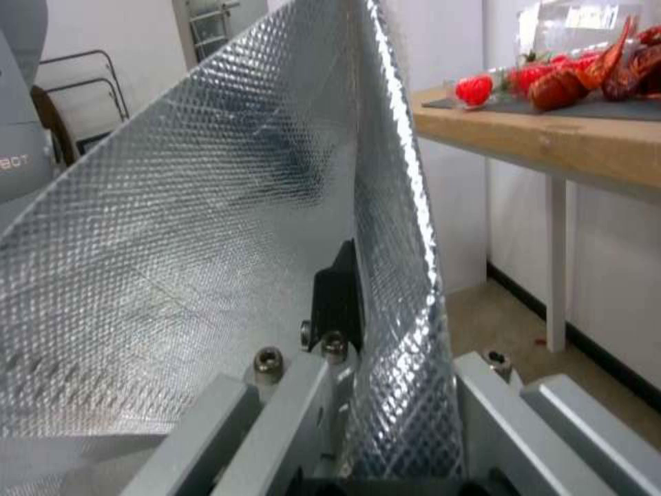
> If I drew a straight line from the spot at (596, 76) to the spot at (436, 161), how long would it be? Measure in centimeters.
111.0 cm
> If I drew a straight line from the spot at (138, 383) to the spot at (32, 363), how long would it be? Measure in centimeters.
3.8 cm
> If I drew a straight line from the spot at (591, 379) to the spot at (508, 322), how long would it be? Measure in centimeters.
31.2 cm
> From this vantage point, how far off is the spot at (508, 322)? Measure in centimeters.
128.3 cm.
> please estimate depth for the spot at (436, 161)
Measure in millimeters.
About 1374 mm.
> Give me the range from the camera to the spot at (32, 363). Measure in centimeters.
Around 12.9 cm.
